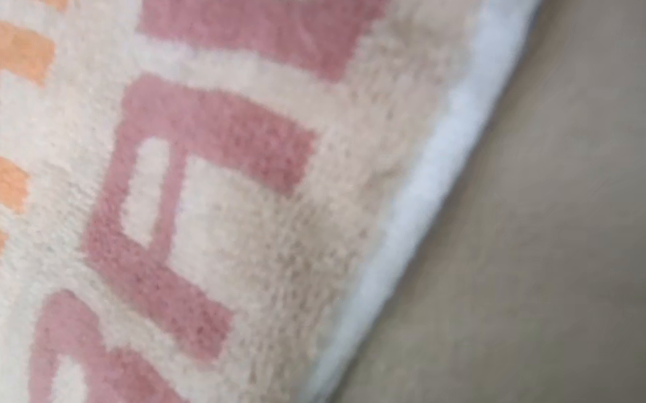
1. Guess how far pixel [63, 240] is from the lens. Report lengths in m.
0.089 meters from the camera.
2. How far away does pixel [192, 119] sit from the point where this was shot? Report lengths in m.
The camera is 0.079 meters from pixel [192, 119].
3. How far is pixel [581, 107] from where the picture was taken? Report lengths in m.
0.074 meters or so.
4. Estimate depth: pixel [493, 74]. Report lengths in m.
Somewhere near 0.072 meters.
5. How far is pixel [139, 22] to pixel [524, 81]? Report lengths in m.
Around 0.058 meters, point to point.
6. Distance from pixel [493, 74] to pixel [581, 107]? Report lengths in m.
Roughly 0.011 meters in a straight line.
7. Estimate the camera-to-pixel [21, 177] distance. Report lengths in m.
Depth: 0.093 meters.
